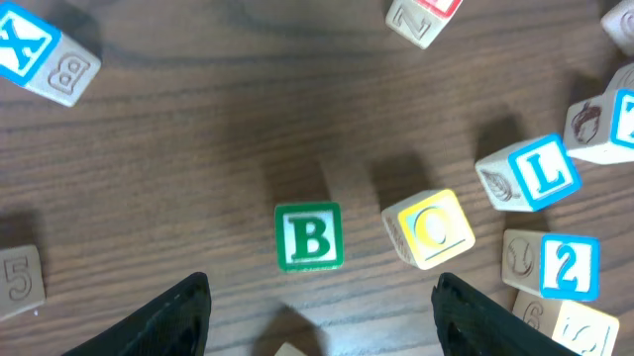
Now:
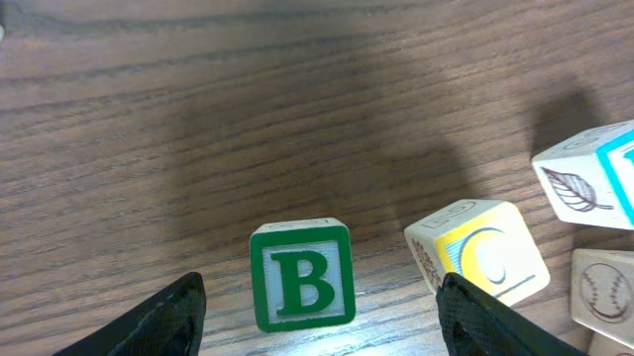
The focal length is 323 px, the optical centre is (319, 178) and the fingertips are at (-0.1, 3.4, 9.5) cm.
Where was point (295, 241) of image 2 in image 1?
[305, 210]
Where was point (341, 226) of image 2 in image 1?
[336, 203]
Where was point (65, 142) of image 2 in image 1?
[141, 143]
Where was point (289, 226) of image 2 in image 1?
[301, 203]
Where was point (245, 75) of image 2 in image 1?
[269, 99]
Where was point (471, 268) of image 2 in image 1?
[422, 233]
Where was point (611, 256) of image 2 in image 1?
[524, 232]
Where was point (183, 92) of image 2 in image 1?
[225, 109]
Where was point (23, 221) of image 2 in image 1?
[109, 198]
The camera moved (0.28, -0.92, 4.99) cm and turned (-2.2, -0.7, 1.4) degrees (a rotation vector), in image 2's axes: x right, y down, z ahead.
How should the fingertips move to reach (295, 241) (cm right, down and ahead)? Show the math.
Same point in image 1: (305, 210)
Lens distortion: small
Corrected for the turn = (305, 210) rotated by (2.2, 0.7, -1.4) degrees = (310, 198)
Parallax in y = 198 - 241 = -43 px
Pixels from centre = 198 - 178 = 20 px
Depth = (focal length · move down - pixels from centre · move ahead) / parallax = (323 · (-0.92) - 20 · 4.99) / (-43) = (-297.16 - 99.8) / (-43) = -396.96 / (-43) = 9.2 cm
Right of the camera = (x - centre x) · depth / focal length = (295 - 319) · 9.2 / 323 = -0.7 cm
Down from the camera = (y - centre y) · depth / focal length = (241 - 178) · 9.2 / 323 = 1.8 cm
Offset = (right, down, depth) - fingertips = (-0.7, 1.8, 9.2) - (-0.1, 3.4, 9.5) = (-0.6, -1.6, -0.3) cm
If I closed now, would that point be between the fingertips? maybe
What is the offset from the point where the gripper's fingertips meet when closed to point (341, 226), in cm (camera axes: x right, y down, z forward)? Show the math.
Same point in image 1: (336, 203)
Lens distortion: small
Corrected for the turn = (336, 203) rotated by (2.2, 0.7, -1.4) degrees = (340, 190)
Parallax in y = 190 - 226 = -36 px
Pixels from centre = 190 - 178 = 12 px
Depth = (focal length · move down - pixels from centre · move ahead) / parallax = (323 · (-0.92) - 12 · 4.99) / (-36) = (-297.16 - 59.88) / (-36) = -357.04 / (-36) = 9.9 cm
Right of the camera = (x - centre x) · depth / focal length = (341 - 319) · 9.9 / 323 = 0.7 cm
Down from the camera = (y - centre y) · depth / focal length = (226 - 178) · 9.9 / 323 = 1.5 cm
Offset = (right, down, depth) - fingertips = (0.7, 1.5, 9.9) - (-0.1, 3.4, 9.5) = (0.8, -1.9, 0.4) cm
If I closed now, would that point be between the fingertips? maybe
